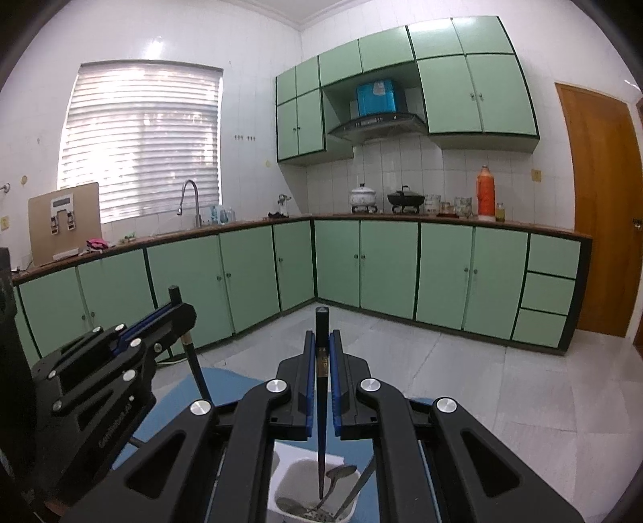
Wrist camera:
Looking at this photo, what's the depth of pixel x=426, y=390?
104.8 centimetres.
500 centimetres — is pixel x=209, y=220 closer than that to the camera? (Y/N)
Y.
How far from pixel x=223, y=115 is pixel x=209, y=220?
100.0 centimetres.
